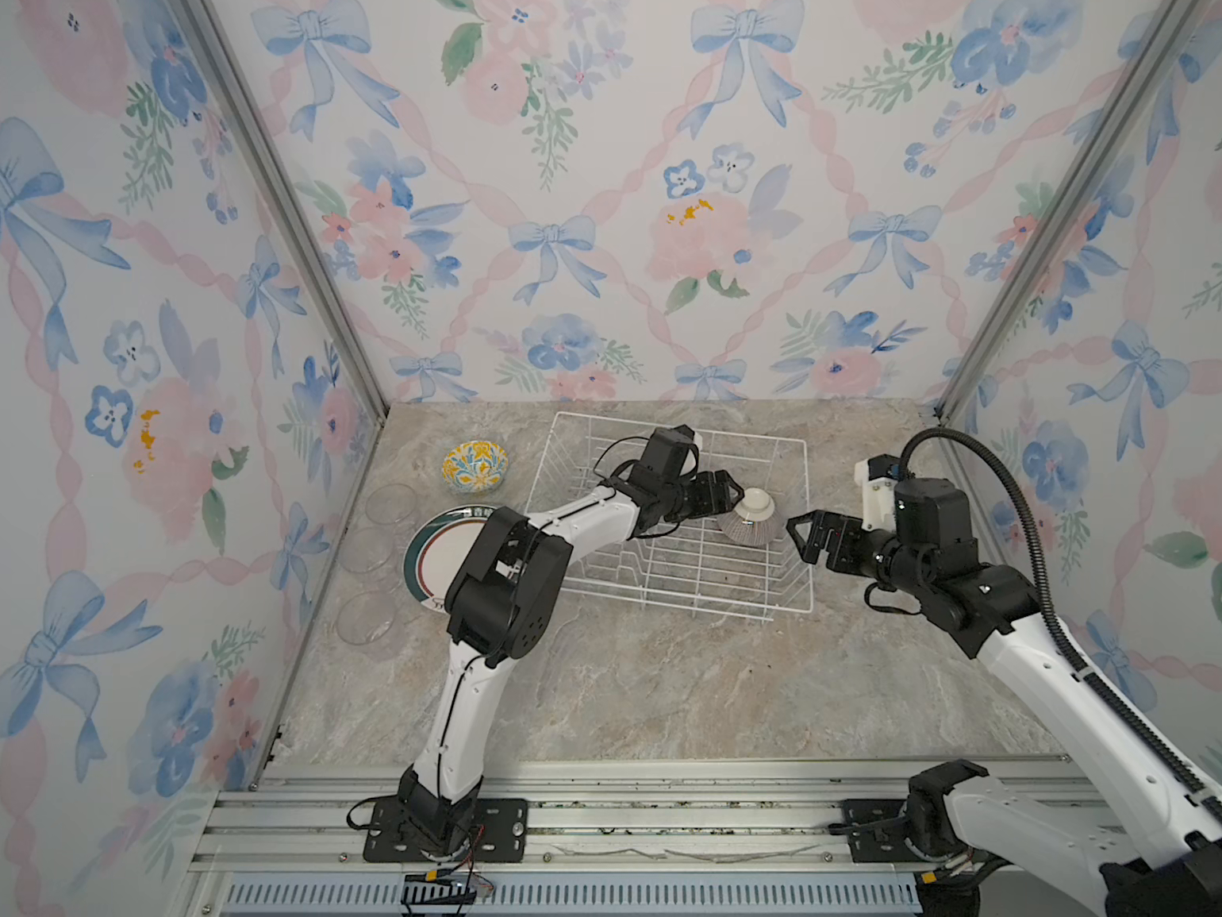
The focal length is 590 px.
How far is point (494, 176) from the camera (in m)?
0.902
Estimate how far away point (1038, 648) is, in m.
0.495
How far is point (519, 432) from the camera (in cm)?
119.3
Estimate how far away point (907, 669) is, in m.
0.889
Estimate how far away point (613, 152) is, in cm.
88.2
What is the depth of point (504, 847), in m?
0.745
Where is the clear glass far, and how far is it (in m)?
(390, 505), 1.063 m
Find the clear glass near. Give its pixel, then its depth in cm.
(670, 597), 87.2 cm
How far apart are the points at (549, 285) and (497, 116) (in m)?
0.276
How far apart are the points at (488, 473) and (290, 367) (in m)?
0.364
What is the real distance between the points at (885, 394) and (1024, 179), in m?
0.446
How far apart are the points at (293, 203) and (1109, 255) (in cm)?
120.5
